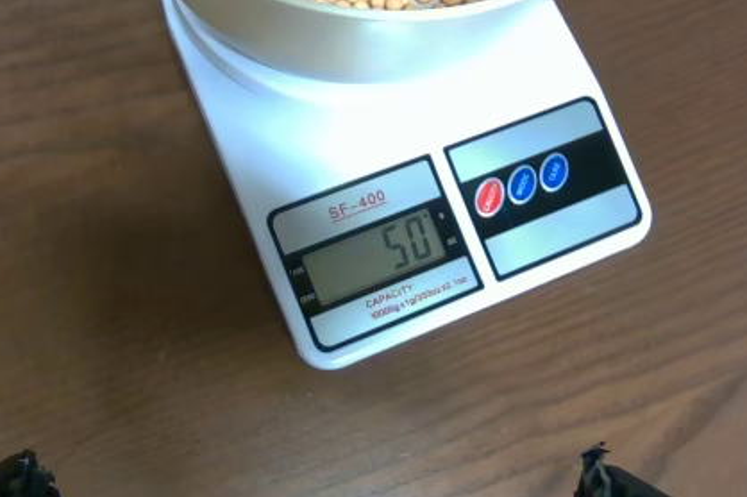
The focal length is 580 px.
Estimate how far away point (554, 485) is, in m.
0.220
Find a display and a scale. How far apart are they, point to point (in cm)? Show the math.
Display: at (395, 247), depth ≈ 21.7 cm
Scale: at (440, 186), depth ≈ 22.1 cm
Difference across the image ≈ 2.9 cm
Depth difference = 22.1 - 21.7 = 0.4 cm
Total distance = sqrt(difference across the image^2 + depth difference^2) = sqrt(2.9^2 + 0.4^2) = 2.9 cm
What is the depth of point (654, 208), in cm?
24.7
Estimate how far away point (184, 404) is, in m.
0.217
